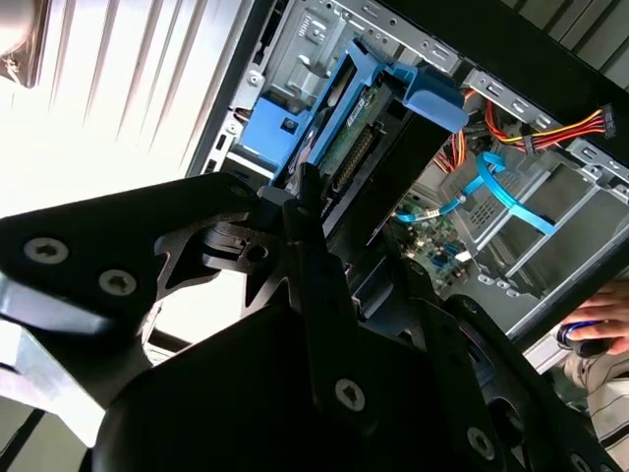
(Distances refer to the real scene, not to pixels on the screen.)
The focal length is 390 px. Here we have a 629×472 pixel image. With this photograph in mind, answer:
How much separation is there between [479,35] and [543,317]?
257mm

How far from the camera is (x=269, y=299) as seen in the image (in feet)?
0.336

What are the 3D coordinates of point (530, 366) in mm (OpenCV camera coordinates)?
(60, 36, 106)

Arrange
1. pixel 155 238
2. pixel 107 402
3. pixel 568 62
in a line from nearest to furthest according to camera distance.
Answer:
pixel 107 402 < pixel 155 238 < pixel 568 62

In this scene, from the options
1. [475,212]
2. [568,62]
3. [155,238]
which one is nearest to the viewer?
[155,238]

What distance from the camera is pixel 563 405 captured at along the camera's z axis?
97mm

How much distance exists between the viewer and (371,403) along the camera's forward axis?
0.223 ft

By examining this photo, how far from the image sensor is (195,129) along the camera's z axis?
18.05 inches

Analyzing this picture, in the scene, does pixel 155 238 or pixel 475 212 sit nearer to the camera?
pixel 155 238

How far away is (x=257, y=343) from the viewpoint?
0.075 metres

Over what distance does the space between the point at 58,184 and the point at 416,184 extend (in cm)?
45.7

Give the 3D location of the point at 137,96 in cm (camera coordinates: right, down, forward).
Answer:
(-20.0, -15.6, 43.9)

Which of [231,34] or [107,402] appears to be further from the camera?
[231,34]

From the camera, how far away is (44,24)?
40.1 centimetres

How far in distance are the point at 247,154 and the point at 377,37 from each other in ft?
0.402

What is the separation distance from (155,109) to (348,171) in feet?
1.251

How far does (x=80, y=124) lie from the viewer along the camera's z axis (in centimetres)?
45.7

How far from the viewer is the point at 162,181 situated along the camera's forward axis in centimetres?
49.3

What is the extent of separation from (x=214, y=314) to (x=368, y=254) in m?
0.283

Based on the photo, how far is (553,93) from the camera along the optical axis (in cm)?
25.9

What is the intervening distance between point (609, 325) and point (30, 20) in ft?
2.554

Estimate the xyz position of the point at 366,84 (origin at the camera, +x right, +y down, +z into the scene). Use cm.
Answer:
(2.1, -6.0, 15.5)

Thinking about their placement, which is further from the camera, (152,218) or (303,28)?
(303,28)
